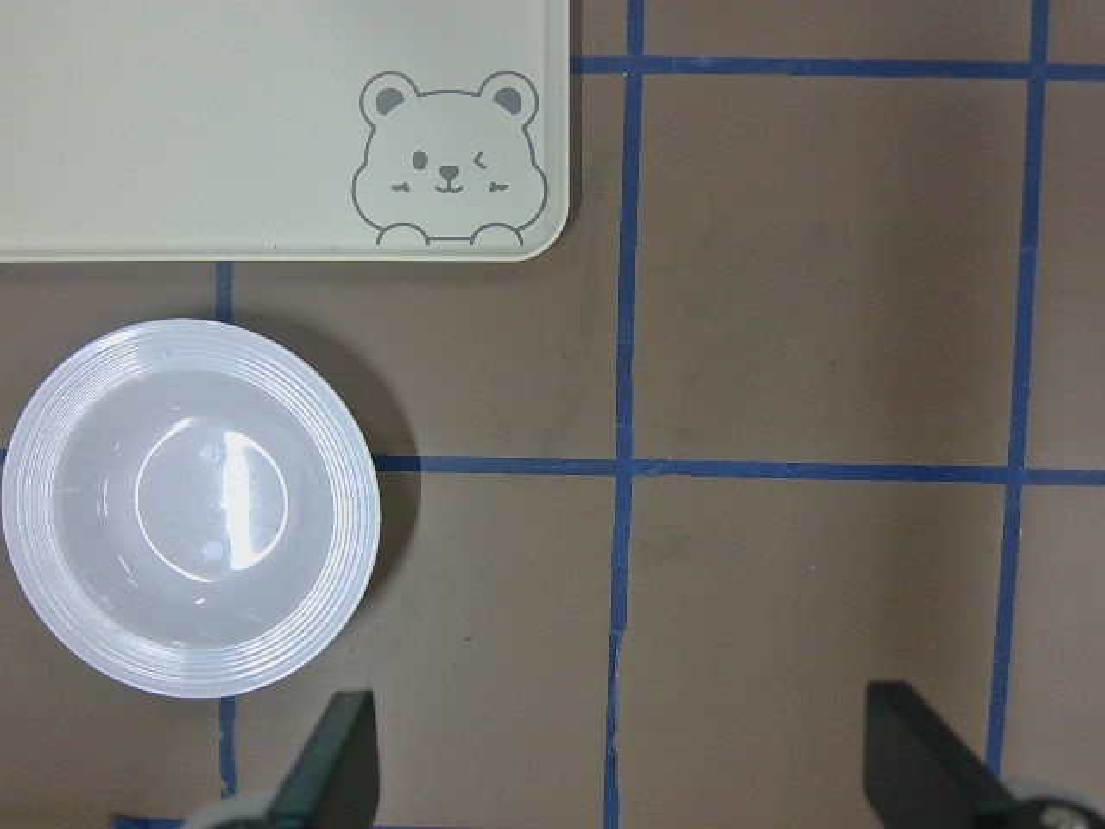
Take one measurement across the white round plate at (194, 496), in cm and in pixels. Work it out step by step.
Real span ~ 22.3 cm
Edges: (190, 320), (190, 696)
Apparent span = 696 - 320 = 376 px
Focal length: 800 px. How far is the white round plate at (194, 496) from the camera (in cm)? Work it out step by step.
Distance = focal length * real span / apparent span = 800 * 22.3 / 376 = 47.4 cm
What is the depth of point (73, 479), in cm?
47.4
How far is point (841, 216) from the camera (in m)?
0.477
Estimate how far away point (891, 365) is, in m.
0.485
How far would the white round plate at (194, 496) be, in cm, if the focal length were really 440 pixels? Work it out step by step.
Distance = focal length * real span / apparent span = 440 * 22.3 / 376 = 26.1 cm
